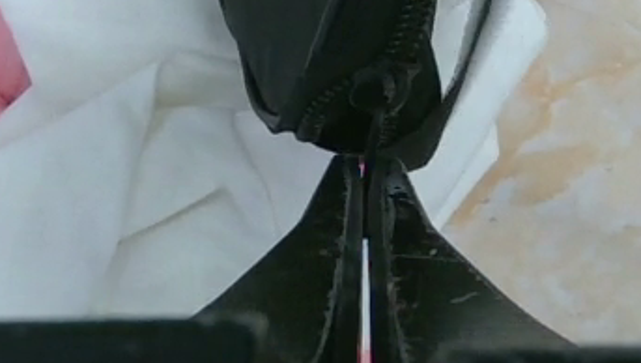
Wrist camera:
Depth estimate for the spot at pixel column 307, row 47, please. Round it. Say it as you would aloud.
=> fifteen centimetres
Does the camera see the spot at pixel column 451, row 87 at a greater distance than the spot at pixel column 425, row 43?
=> yes
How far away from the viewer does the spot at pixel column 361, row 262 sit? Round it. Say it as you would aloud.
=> ten centimetres
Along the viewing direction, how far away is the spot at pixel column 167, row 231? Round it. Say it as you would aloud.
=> twenty-two centimetres
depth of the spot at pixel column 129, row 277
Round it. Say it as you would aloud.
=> twenty-two centimetres
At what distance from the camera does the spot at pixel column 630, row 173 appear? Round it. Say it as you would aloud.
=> twenty-three centimetres
